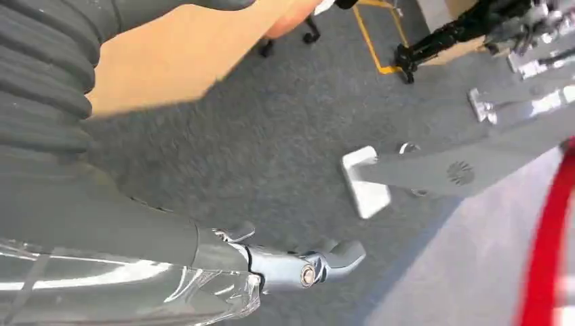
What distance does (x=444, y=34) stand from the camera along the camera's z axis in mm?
1468

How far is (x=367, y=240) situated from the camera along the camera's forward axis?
50.19 inches

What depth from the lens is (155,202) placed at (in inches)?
31.79
